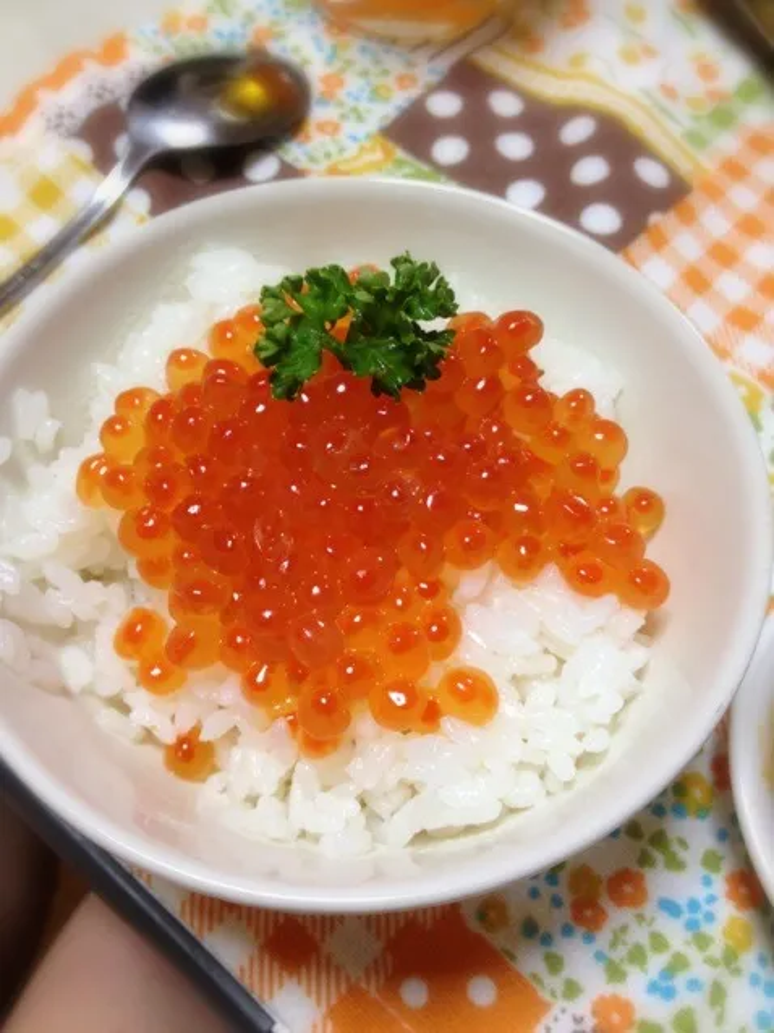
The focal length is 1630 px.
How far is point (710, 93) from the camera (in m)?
0.365
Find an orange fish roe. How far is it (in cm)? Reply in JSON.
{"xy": [353, 525], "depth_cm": 26.1}
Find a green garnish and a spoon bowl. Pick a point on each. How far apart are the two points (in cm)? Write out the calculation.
Green garnish: at (369, 327), depth ~ 26.7 cm
Spoon bowl: at (216, 102), depth ~ 34.8 cm
Offset in the image plane ~ 6.7 cm
Depth offset = 34.8 - 26.7 = 8.1 cm
Straight-line distance = sqrt(offset in the image plane**2 + depth offset**2) = sqrt(6.7**2 + 8.1**2) = 10.5 cm
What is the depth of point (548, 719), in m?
0.264
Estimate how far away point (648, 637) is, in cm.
27.7
